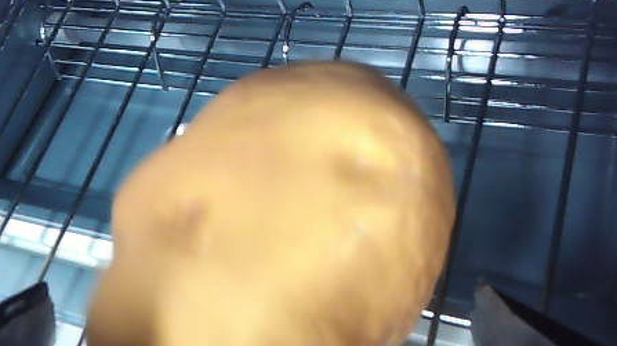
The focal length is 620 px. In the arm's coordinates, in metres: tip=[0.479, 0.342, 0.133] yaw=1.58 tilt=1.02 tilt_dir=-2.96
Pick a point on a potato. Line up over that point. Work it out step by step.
Potato: at (275, 251)
Going straight down, the gripper lands at: (263, 298)
Gap right in the image ≈ 0.012 m
Gap up in the image ≈ -0.008 m (measured parallel to the ground, though from here the point appears above the landing spot)
Image right, in the arm's axes = (cos(yaw), sin(yaw)) = (cos(1.58), sin(1.58)) = (-0.009, 1.000)
Image up, in the arm's axes = (-sin(yaw), cos(yaw)) = (-1.000, -0.009)
Move = gap right × image right + gap up × image up = 0.012 × (-0.009, 1.000) + (-0.008) × (-1.000, -0.009) = (0.008, 0.012) m
Goal = tip + move = (0.479, 0.342) + (0.008, 0.012) = (0.487, 0.354) m
Length of the move = √(0.008² + 0.012²) = 0.014 m
Lined up before the move (within 0.02 m)? 0.014 < 0.02, so yes
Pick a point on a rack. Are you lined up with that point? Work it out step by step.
Rack: at (224, 42)
Going straight down, the gripper lands at: (263, 298)
Gap right in the image ≈ -0.035 m
Gap up in the image ≈ 0.154 m
Image right, in the arm's axes = (cos(yaw), sin(yaw)) = (cos(1.58), sin(1.58)) = (-0.009, 1.000)
Image up, in the arm's axes = (-sin(yaw), cos(yaw)) = (-1.000, -0.009)
Move = gap right × image right + gap up × image up = -0.035 × (-0.009, 1.000) + 0.154 × (-1.000, -0.009) = (-0.154, -0.036) m
Goal = tip + move = (0.479, 0.342) + (-0.154, -0.036) = (0.325, 0.306) m
Length of the move = √((-0.154)² + (-0.036)²) = 0.158 m
Lined up (within 0.02 m)? 0.158 ≥ 0.02, so no
